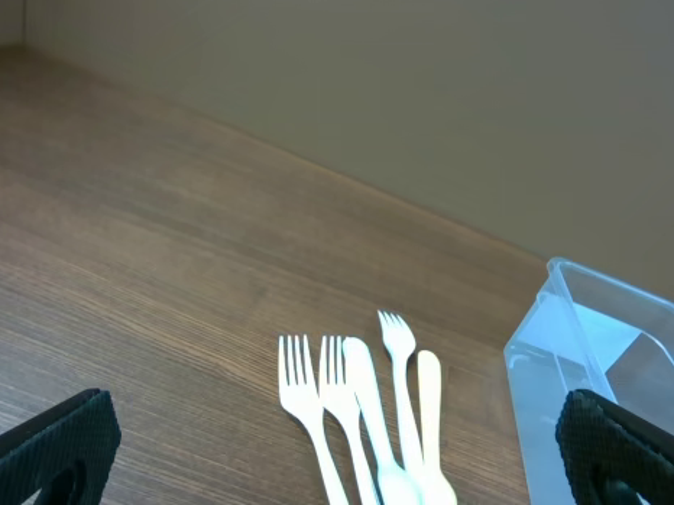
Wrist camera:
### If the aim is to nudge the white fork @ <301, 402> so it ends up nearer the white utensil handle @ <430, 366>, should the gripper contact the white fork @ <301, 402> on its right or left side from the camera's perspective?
left

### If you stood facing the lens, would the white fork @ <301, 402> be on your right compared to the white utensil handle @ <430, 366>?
yes

